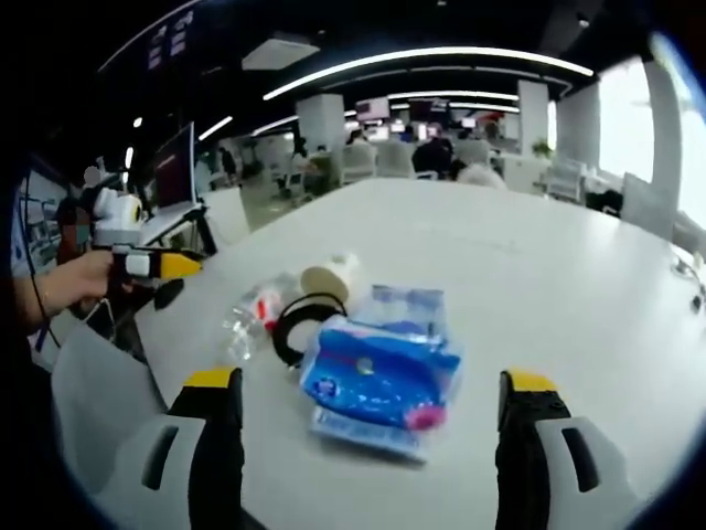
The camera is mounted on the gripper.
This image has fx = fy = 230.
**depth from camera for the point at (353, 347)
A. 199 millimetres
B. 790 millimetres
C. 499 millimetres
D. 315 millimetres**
A.

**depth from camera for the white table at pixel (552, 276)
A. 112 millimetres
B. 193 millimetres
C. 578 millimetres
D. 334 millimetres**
D.

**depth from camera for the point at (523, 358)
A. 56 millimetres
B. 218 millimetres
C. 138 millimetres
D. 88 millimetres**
B.

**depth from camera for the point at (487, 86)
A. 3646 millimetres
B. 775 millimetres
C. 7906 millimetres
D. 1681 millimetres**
A.

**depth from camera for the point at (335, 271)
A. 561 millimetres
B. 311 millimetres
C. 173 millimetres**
B.

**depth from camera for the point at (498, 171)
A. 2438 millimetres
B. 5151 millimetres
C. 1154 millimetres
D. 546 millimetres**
A.

